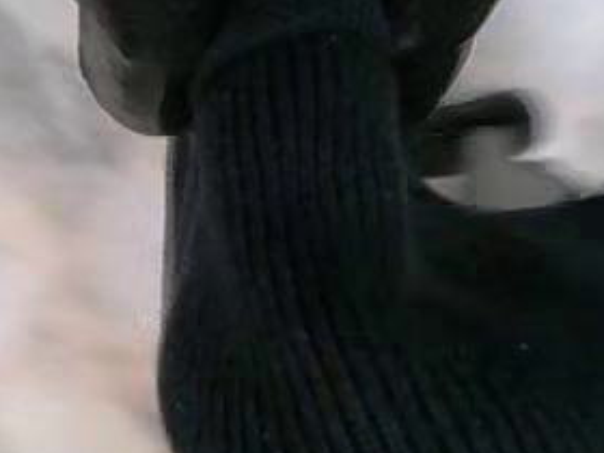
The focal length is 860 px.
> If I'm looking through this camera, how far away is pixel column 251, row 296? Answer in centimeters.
around 6.1 centimeters
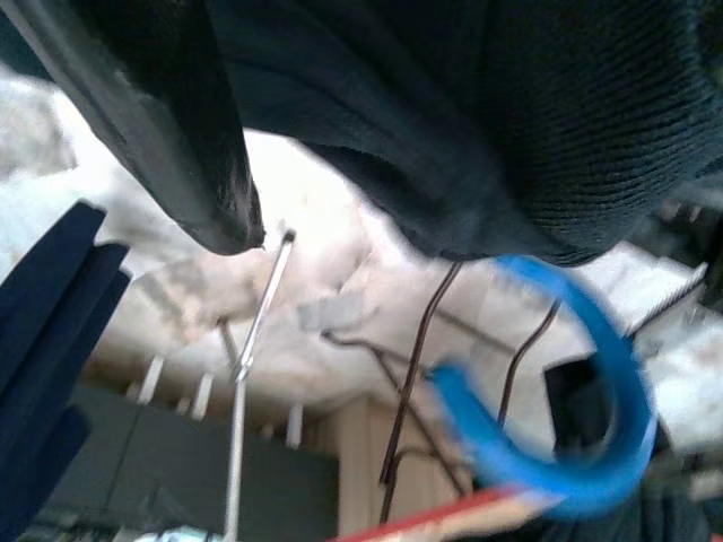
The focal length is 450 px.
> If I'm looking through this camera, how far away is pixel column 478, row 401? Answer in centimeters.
around 10.9 centimeters
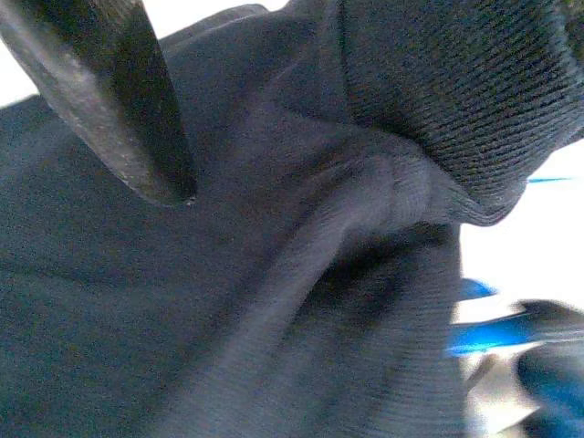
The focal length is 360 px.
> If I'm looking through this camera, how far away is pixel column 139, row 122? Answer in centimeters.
around 6.6 centimeters
